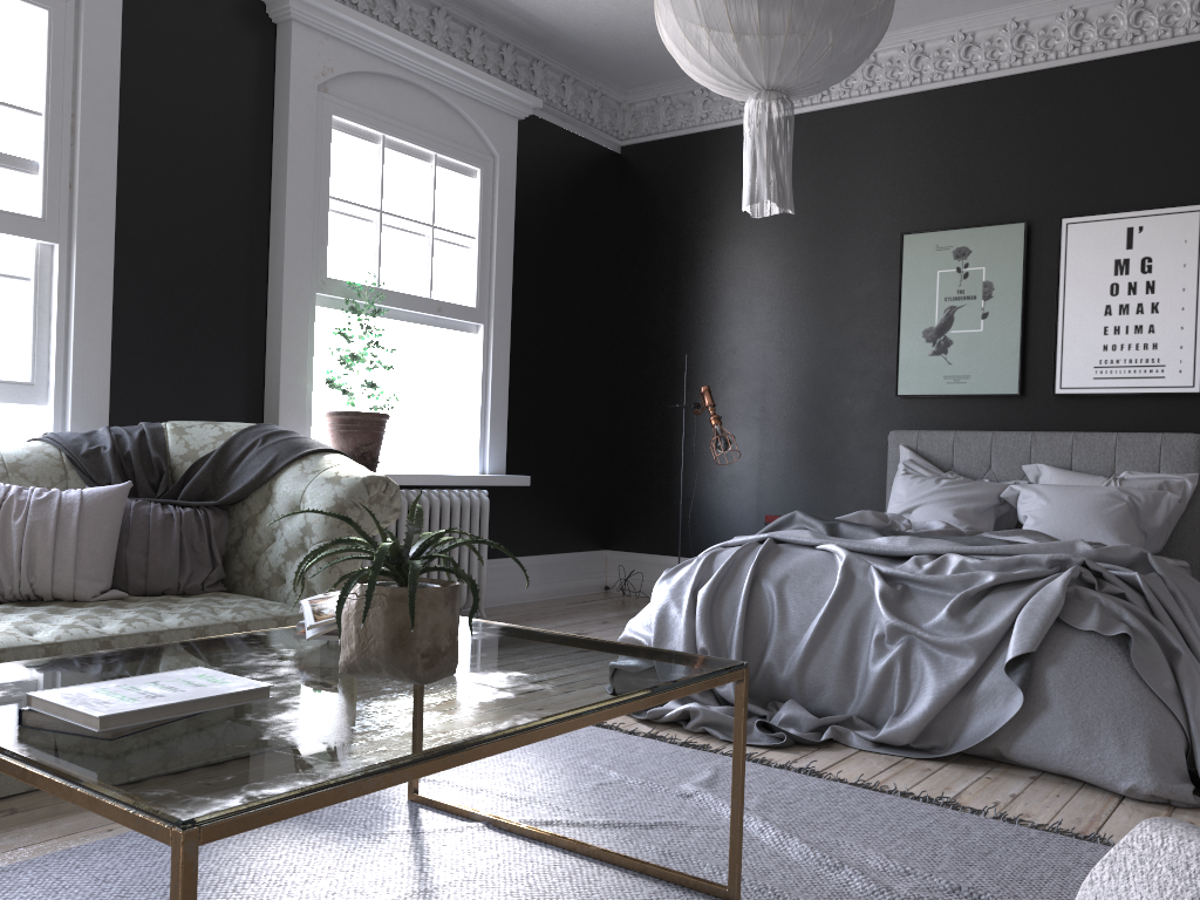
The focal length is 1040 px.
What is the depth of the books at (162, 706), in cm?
171.4
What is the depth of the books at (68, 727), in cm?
175.6
